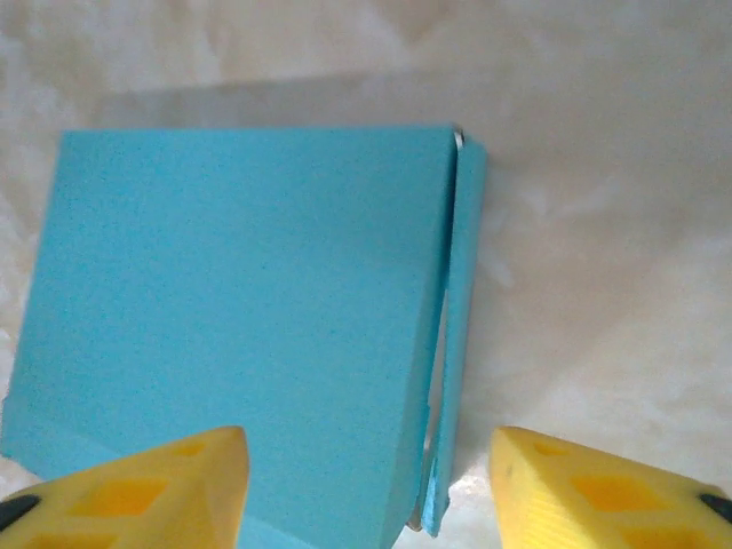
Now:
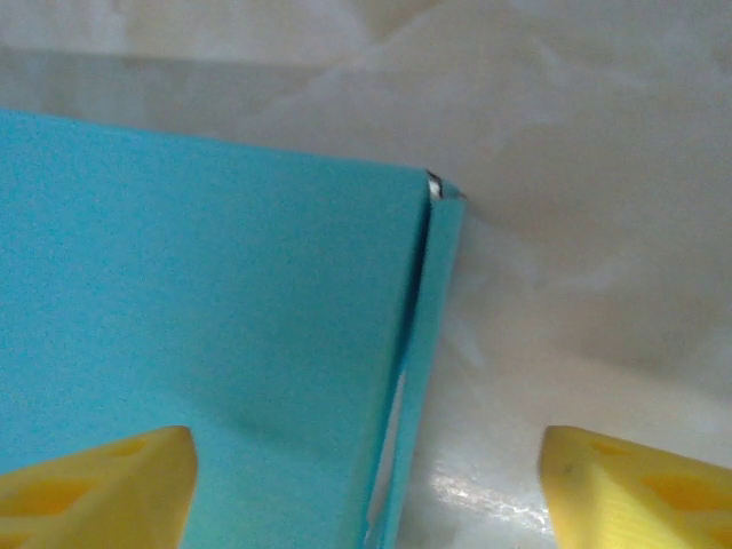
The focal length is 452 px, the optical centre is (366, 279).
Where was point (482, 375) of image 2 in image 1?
[511, 292]
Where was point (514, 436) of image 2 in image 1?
[542, 339]
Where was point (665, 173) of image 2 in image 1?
[635, 113]
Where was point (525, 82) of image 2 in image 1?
[522, 62]
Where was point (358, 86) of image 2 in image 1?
[398, 82]
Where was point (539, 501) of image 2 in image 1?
[568, 392]
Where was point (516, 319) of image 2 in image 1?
[534, 243]
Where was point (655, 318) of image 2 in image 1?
[642, 226]
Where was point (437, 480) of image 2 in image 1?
[484, 387]
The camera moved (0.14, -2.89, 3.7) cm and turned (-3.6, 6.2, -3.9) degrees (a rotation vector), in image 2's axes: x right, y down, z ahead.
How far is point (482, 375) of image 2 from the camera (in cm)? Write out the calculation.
Same point in image 1: (511, 292)
Lens distortion: small
Corrected for the turn = (511, 292) rotated by (3.6, -6.2, 3.9) degrees = (458, 272)
Parallax in y = 272 − 375 = -103 px
Pixels from centre = 272 − 279 = -7 px
Depth = (focal length × move down − pixels from centre × move ahead) ÷ parallax = (452 × (-2.89) − (-7) × 3.7) ÷ (-103) = (-1306.28 − (-25.9)) ÷ (-103) = -1280.38 ÷ (-103) = 12.4 cm
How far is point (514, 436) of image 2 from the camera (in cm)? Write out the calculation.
Same point in image 1: (542, 339)
Lens distortion: small
Corrected for the turn = (542, 339) rotated by (3.6, -6.2, 3.9) degrees = (483, 318)
Parallax in y = 318 − 436 = -118 px
Pixels from centre = 318 − 279 = 39 px
Depth = (focal length × move down − pixels from centre × move ahead) ÷ parallax = (452 × (-2.89) − 39 × 3.7) ÷ (-118) = (-1306.28 − 144.3) ÷ (-118) = -1450.58 ÷ (-118) = 12.3 cm
